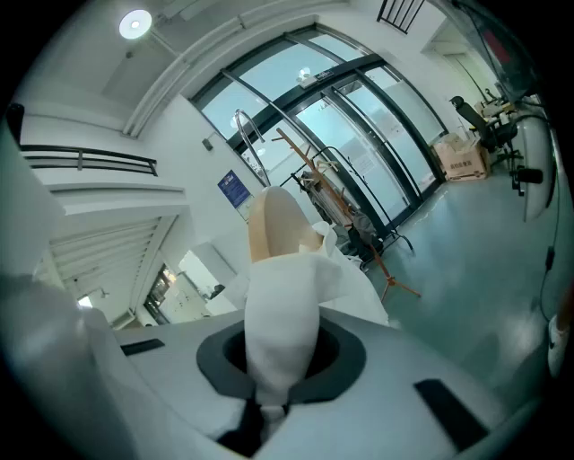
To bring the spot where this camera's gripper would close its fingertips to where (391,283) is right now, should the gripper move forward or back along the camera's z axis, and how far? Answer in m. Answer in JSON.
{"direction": "forward", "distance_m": 0.856}

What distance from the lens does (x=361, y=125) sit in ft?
5.13

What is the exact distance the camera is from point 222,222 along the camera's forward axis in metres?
1.79

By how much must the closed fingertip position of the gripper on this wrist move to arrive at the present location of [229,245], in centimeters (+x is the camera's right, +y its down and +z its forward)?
(-82.3, 11.8, 174.1)

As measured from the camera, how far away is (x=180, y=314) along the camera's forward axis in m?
1.73

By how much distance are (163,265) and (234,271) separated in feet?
5.73

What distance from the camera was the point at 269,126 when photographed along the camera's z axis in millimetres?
1792

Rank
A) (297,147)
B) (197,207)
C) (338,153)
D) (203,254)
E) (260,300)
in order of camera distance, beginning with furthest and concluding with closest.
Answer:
(197,207)
(203,254)
(338,153)
(297,147)
(260,300)

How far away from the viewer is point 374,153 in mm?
1647

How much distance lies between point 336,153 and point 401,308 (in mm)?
1984

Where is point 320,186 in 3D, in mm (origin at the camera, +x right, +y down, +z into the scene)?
(372, -528, 1449)

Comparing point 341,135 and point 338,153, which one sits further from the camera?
point 341,135

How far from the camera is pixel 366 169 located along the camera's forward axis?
5.613 ft

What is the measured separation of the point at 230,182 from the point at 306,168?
39.06 inches

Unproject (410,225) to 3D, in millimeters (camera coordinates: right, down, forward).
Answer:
(1765, -125, 1557)

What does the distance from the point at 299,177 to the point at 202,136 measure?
1639 mm

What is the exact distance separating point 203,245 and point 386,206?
2.73 m

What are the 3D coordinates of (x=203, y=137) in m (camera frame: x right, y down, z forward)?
(-1.262, -1.450, 1.591)

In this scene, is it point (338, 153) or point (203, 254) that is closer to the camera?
point (338, 153)

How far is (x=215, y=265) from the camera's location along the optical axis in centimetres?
169.6

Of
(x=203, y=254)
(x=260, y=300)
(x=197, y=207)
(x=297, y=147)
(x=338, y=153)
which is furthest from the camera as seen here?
(x=197, y=207)

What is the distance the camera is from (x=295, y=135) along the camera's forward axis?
179.3 cm

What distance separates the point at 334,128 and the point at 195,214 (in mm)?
2465

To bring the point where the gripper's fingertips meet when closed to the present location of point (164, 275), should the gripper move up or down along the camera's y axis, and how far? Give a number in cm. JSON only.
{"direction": "down", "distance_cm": 81.8}

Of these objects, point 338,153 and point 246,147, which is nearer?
point 338,153

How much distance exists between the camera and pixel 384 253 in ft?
5.17

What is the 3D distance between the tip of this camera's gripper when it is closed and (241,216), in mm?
1762
